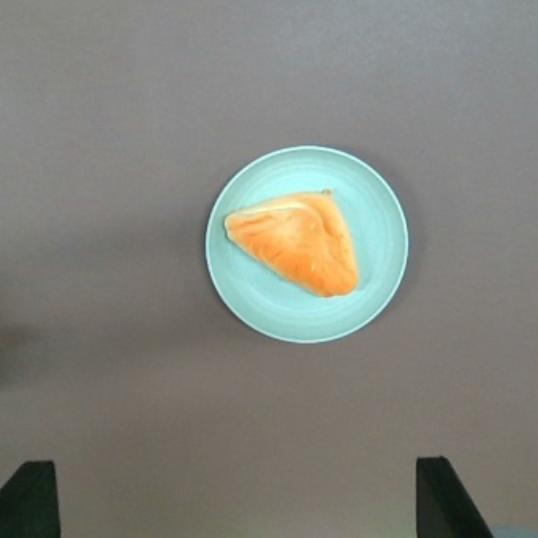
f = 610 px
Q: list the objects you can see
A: bread or pastry piece, light teal plate, dark gripper fingers
Q: Give me the width of the plate near (378, 246), please. [mm] Digits only.
A: 201
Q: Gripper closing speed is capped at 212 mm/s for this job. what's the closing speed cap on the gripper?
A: 212 mm/s
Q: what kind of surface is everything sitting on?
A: plain grey-brown flat surface
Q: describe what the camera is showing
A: A golden-brown, roughly triangular piece of bread or pastry sits on a round light teal plate on a plain grey-brown surface, with dark gripper fingers at the bottom corners.
